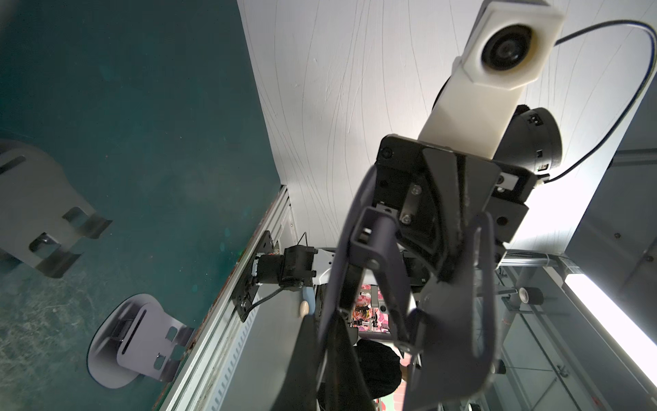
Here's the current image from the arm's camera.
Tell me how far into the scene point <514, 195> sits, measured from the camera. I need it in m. 0.15 meters
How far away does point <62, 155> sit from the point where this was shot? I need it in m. 0.20 meters
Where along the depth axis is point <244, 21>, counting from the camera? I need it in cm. 56 centimeters
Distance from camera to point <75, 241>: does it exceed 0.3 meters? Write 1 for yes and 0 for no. 0
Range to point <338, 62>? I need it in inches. 23 inches
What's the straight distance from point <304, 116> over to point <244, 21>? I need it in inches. 10 inches
